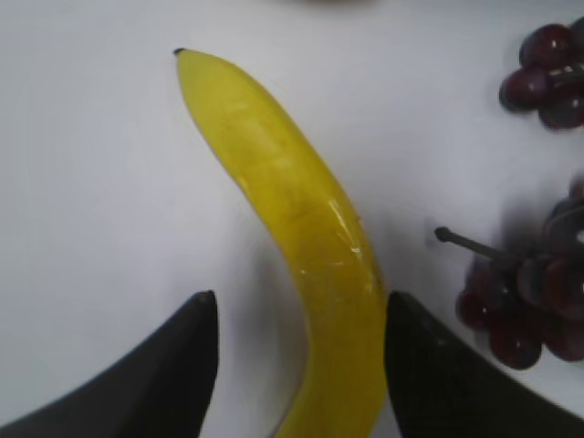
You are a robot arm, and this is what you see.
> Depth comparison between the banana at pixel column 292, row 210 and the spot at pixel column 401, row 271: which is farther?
The spot at pixel column 401, row 271 is further.
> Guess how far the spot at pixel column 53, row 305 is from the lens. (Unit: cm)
16 centimetres from the camera.
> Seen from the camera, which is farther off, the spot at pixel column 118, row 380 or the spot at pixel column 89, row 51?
My answer is the spot at pixel column 89, row 51.
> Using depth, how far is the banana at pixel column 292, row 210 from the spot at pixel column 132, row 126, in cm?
About 6 centimetres, straight-line.
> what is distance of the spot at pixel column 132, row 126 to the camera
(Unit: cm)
The depth is 15 centimetres.
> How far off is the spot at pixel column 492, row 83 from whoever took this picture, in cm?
Roughly 15 centimetres from the viewpoint.
